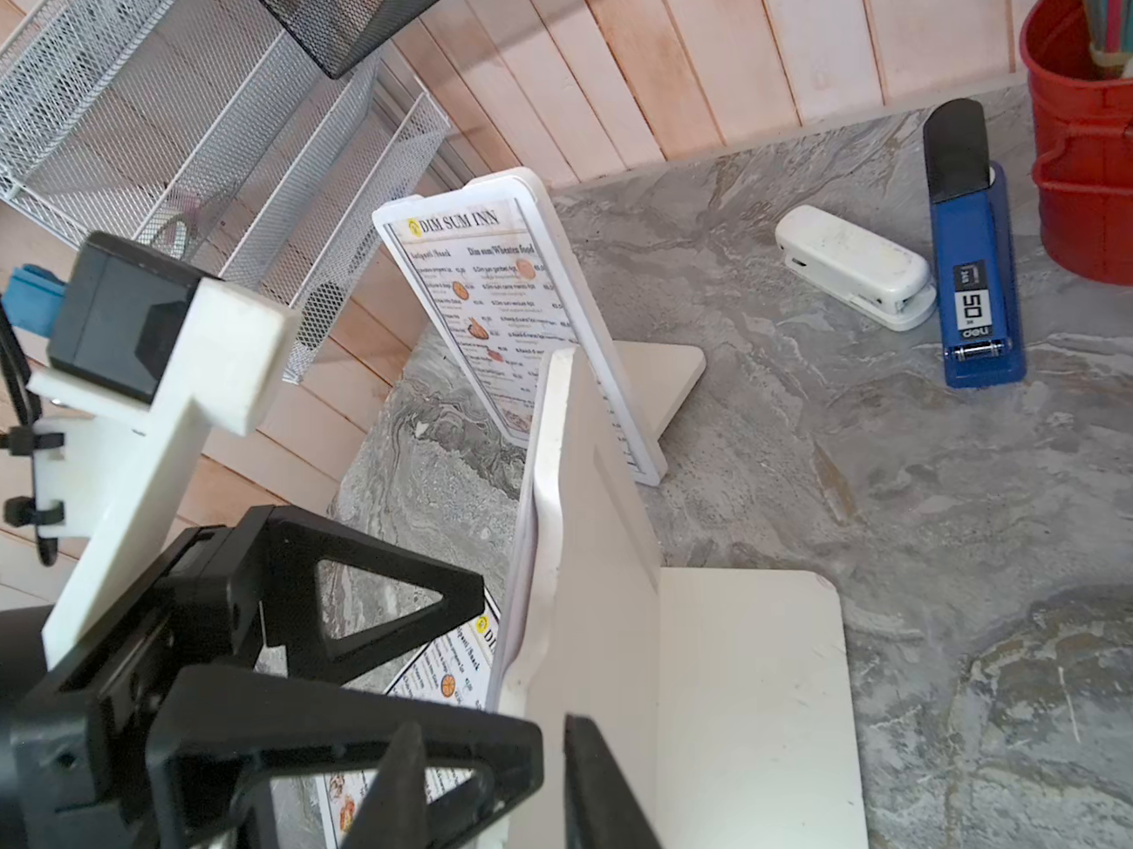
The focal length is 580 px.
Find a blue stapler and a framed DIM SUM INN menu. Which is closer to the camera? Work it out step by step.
Blue stapler: at (984, 357), depth ≈ 30.1 cm
Framed DIM SUM INN menu: at (478, 245), depth ≈ 35.1 cm
Compare the depths: 30.1 < 35.1
Answer: blue stapler
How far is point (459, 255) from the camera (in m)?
0.374
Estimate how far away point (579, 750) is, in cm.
8.3
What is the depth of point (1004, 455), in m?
0.290
